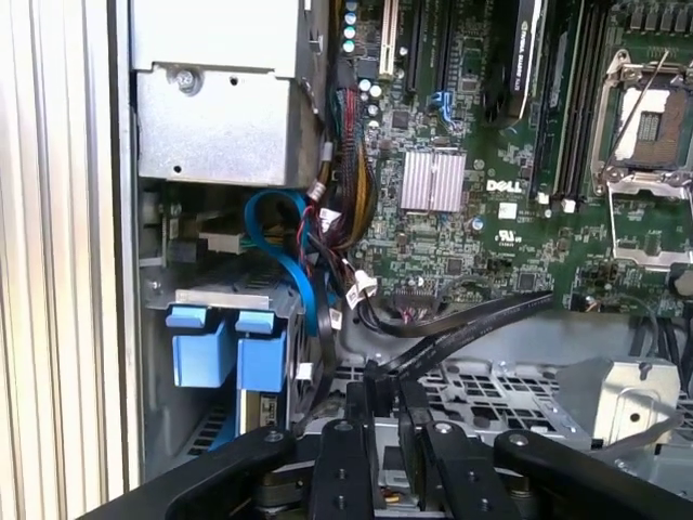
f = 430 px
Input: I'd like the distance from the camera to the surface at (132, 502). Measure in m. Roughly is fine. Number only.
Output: 0.08
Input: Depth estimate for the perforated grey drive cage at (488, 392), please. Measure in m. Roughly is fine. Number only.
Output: 0.32
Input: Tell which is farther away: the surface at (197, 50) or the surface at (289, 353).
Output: surface at (289, 353)
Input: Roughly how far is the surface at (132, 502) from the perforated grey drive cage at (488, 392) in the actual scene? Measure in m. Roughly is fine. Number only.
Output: 0.29
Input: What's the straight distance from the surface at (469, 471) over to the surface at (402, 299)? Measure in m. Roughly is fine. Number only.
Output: 0.25
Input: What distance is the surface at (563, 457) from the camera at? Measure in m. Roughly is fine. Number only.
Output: 0.09
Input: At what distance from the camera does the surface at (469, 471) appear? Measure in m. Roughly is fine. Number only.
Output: 0.09
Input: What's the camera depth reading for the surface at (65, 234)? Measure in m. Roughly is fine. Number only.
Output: 0.18
